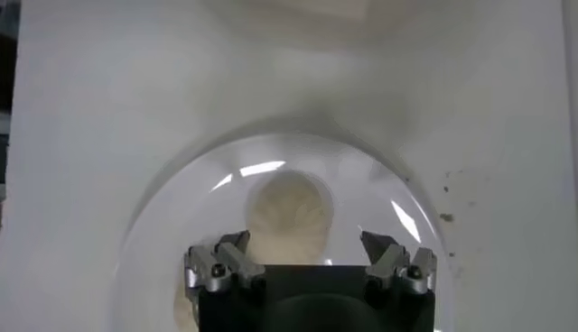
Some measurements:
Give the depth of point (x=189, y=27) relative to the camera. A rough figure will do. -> The depth is 12 in.
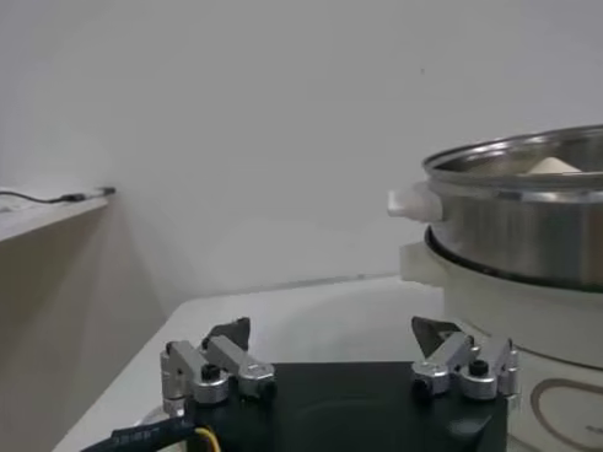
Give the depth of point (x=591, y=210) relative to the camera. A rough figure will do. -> The depth is 9 in.
